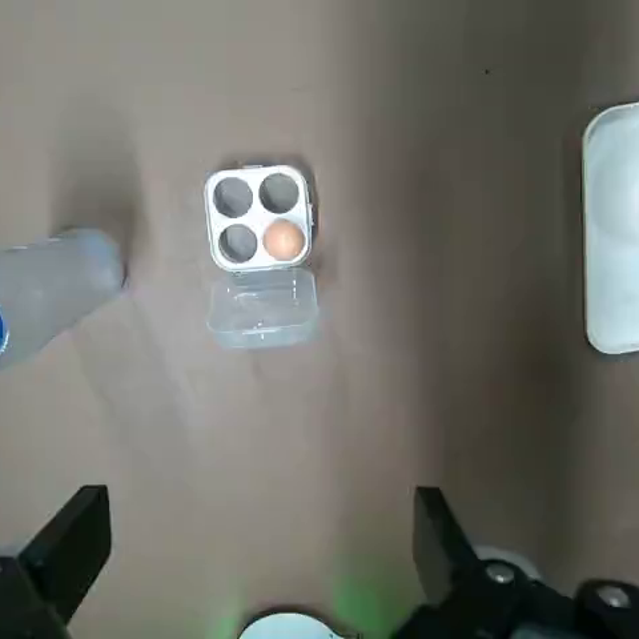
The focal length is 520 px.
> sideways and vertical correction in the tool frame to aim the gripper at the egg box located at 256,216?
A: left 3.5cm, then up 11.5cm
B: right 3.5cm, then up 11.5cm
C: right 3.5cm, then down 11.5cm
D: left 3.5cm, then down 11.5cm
A: left 3.5cm, then up 11.5cm
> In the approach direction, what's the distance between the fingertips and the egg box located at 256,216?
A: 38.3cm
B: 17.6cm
A: 38.3cm
